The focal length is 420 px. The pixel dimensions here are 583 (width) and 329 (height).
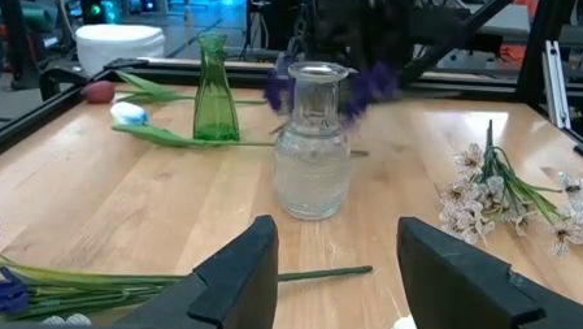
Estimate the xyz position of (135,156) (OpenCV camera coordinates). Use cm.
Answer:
(-18.2, -0.9, 49.6)

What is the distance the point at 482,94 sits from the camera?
0.735 m

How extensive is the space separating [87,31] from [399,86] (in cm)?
223.6

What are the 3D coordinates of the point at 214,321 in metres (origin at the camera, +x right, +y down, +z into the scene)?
(-0.011, 0.022, 0.059)

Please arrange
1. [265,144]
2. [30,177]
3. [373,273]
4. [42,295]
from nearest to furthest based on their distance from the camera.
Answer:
1. [42,295]
2. [373,273]
3. [30,177]
4. [265,144]

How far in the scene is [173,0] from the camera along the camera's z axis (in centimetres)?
499.1

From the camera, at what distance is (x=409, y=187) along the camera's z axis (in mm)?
450

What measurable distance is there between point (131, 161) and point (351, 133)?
28.4cm

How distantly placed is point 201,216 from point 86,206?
112 millimetres

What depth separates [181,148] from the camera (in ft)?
1.701

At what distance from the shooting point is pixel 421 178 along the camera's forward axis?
469 millimetres

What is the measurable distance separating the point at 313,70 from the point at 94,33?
7.959 ft

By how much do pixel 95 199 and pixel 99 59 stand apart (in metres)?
2.175

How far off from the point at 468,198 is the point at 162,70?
0.593 metres

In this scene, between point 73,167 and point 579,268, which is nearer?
point 579,268

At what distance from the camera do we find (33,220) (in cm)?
37.6

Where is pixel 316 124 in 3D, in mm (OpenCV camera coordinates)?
(20, -33, 346)

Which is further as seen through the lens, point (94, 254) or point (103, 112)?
point (103, 112)

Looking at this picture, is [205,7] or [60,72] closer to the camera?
[60,72]

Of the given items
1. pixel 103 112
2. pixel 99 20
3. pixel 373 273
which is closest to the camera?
pixel 373 273

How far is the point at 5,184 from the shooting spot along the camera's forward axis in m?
0.432

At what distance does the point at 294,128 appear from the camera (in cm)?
35.5

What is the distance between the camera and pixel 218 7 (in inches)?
192.96
